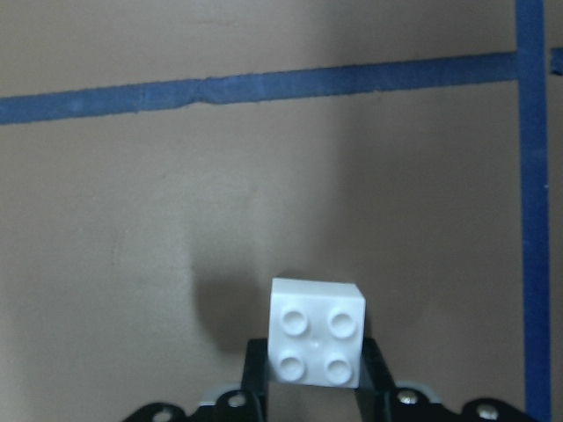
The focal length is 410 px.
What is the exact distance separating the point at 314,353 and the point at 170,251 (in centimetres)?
6.8

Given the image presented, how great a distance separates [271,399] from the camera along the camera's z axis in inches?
6.56

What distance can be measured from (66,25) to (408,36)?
0.419 feet

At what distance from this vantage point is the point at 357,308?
0.147 m

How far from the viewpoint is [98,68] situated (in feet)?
0.506

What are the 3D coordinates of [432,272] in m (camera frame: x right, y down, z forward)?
(0.058, 0.024, 0.159)

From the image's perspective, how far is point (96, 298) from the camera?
0.539ft

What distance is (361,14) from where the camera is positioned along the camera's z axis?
14.9 centimetres

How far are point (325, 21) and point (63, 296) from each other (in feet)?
0.486

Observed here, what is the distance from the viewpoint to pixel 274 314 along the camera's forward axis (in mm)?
148

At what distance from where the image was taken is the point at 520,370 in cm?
16.2

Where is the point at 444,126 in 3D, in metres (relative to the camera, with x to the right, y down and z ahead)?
(0.061, -0.033, 0.153)

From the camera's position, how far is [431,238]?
0.158m

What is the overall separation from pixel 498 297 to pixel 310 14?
0.426 feet

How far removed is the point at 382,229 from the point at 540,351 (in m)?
0.080

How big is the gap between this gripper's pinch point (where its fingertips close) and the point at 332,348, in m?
0.015

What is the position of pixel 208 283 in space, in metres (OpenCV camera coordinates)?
(-0.030, 0.028, 0.162)

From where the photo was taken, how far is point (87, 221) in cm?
16.2

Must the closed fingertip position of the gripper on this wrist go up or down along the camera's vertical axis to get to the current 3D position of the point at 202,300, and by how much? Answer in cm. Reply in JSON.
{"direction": "up", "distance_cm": 2.2}

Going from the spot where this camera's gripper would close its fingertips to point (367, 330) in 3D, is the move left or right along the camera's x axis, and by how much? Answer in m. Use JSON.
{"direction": "right", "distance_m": 0.021}

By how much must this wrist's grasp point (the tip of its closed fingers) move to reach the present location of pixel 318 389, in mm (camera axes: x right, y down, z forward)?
(2, 14, 5)
